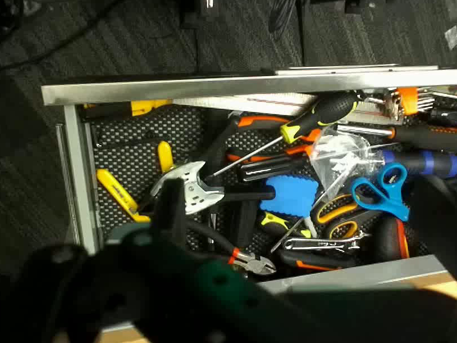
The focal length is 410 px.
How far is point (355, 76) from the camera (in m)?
0.450
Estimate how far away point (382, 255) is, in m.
0.562
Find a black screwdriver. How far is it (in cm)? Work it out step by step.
Location: (335, 104)
Edge pixels: (205, 179), (357, 92)
Span in the image = √((357 − 205)² + (179 − 92)²) = 175 px
Physical span ≈ 20.1 cm
Depth = focal length × physical span ÷ span in the image = 410 × 20.1 ÷ 175 = 47.1 cm
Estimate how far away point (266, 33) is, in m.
1.252
